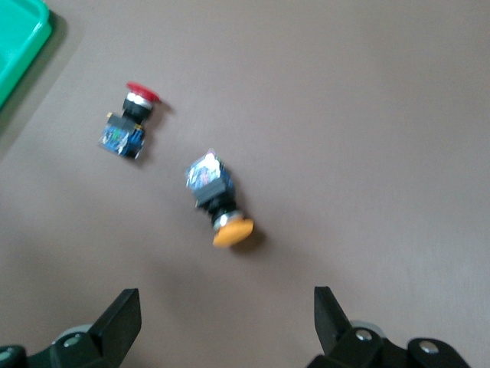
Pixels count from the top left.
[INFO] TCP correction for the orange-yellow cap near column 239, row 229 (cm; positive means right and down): (+0.5, -1.2)
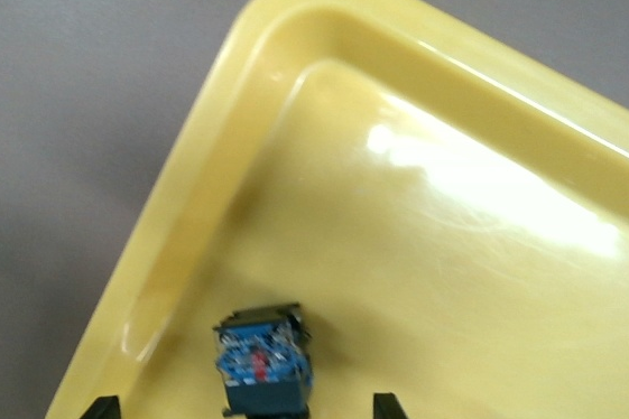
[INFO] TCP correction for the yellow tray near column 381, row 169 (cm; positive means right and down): (+5.4, -8.8)
